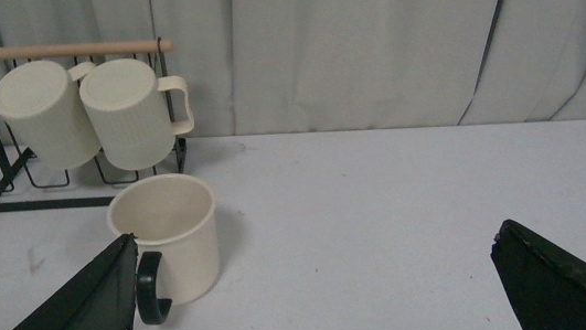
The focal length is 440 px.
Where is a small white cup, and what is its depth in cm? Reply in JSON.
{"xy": [167, 210], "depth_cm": 43.4}
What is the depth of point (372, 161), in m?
0.58
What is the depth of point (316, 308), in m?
0.39
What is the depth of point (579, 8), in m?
0.54
